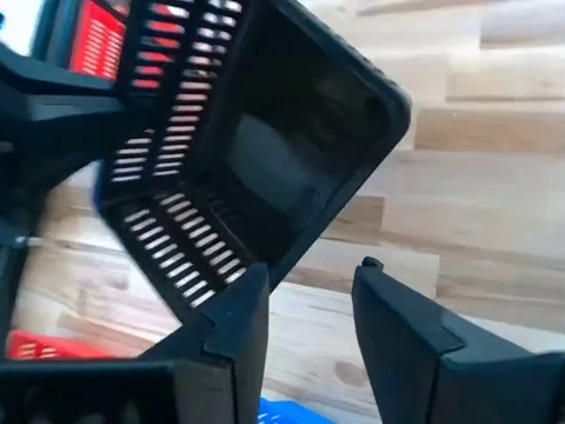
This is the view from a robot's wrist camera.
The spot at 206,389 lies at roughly 0.043 meters from the camera.
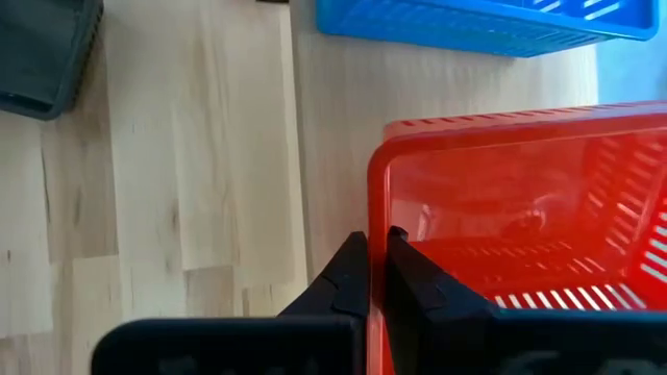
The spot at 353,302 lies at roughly 0.063 meters from the camera.
